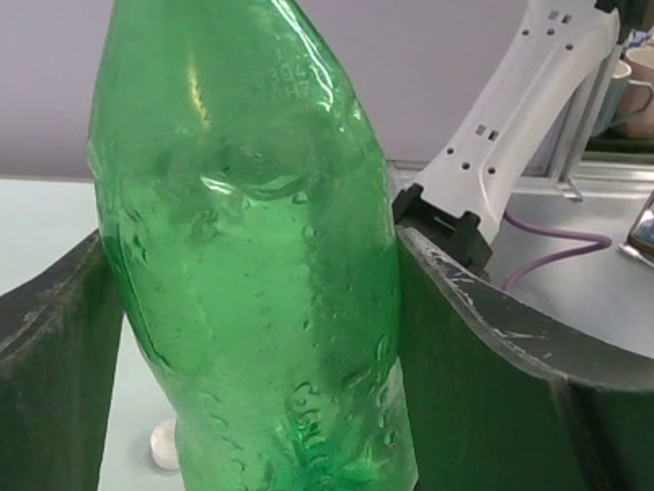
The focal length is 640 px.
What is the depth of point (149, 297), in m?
0.120
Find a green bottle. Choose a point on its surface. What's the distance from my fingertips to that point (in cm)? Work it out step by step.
Where the fingertips would meet: pixel (261, 243), depth ≈ 14.9 cm
Green bottle: pixel (237, 162), depth ≈ 10.7 cm
Forward = object depth - fingertip depth = 10.7 - 14.9 = -4.2 cm
Right of the fingertips ≈ -0.4 cm
Down from the fingertips ≈ -1.9 cm
Total distance = √(forward² + right² + down²) = √((-4.2)² + (-0.4)² + (-1.9)²) = 4.6 cm
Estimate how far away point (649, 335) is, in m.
0.579
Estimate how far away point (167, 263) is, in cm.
11.5
